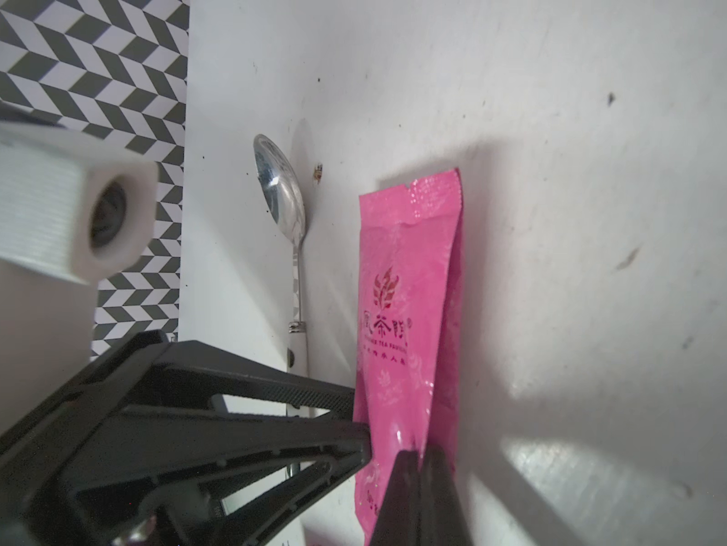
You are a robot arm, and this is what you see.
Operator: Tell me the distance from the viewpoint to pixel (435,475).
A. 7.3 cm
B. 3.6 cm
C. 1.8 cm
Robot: A
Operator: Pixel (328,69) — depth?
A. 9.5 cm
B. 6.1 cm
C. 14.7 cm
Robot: C
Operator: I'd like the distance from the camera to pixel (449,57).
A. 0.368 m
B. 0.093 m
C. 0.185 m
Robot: B
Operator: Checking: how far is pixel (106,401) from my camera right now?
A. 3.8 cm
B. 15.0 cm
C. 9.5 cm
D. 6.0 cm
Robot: C
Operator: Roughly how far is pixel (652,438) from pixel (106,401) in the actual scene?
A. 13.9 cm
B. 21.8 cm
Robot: A
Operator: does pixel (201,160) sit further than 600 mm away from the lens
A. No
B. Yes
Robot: A
